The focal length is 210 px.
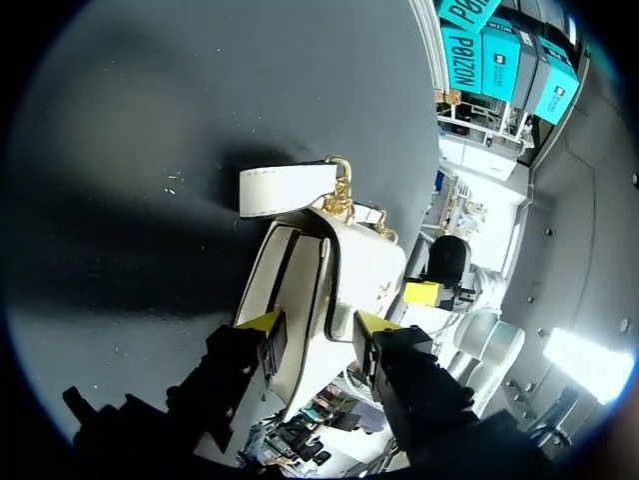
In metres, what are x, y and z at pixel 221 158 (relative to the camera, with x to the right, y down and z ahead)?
(-0.045, -0.037, 0.085)

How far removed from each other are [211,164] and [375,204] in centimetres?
20.7

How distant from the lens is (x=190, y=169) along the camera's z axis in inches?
2.94

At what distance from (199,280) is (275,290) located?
0.042m

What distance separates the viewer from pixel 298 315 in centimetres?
10.5

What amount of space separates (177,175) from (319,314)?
94 mm

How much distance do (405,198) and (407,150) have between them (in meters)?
0.098

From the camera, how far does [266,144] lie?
102 millimetres

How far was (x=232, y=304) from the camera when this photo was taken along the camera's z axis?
0.394 ft

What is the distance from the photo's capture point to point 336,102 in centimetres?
13.1

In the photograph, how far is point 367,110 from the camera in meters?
0.166

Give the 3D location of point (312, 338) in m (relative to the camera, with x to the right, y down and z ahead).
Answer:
(-0.004, 0.052, 0.101)

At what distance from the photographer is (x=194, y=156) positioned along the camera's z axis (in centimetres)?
7.4

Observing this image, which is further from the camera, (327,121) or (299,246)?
(327,121)

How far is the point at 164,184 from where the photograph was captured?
67 mm

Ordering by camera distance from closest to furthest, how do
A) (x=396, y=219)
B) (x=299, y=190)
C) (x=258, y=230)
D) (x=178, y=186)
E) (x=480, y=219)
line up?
(x=178, y=186), (x=299, y=190), (x=258, y=230), (x=396, y=219), (x=480, y=219)

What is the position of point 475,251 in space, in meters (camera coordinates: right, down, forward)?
(3.404, 0.284, 3.671)

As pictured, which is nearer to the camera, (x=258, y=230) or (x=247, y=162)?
(x=247, y=162)

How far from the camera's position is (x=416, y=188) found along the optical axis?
42.1 cm

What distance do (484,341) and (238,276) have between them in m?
0.479

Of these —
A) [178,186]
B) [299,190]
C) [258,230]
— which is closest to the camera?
[178,186]

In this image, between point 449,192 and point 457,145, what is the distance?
4.019 ft

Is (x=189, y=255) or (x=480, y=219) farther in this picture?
(x=480, y=219)
